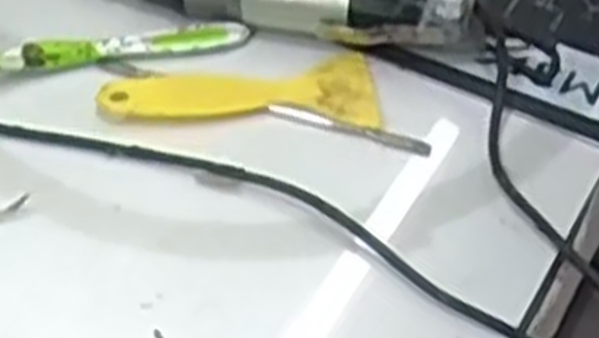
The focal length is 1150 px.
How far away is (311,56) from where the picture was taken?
1.828 feet

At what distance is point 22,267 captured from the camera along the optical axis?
0.464 metres

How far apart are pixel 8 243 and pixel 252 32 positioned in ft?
0.530

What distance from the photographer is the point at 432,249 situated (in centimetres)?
48.7

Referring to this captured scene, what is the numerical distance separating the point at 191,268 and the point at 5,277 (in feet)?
0.235

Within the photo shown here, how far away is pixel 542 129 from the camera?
0.529 metres

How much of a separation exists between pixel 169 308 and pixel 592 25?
0.266 metres

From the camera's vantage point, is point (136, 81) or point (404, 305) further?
point (136, 81)

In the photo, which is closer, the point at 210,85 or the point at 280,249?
the point at 280,249

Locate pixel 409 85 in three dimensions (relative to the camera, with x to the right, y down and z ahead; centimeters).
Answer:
(5.3, -4.0, 55.0)

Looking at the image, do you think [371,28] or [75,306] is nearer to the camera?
[75,306]

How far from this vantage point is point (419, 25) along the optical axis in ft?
1.768

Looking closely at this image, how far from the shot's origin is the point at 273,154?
0.506m

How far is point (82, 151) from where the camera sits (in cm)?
51.0

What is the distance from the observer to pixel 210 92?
53.3cm

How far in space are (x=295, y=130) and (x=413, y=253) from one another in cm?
8.0

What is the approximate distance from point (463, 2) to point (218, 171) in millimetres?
141

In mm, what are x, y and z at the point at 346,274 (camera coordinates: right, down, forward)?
(19, 43, 463)

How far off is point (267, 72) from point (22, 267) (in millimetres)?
156

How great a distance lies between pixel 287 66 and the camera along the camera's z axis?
1.823ft

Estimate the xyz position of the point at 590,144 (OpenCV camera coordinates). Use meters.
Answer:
(0.134, -0.012, 0.519)
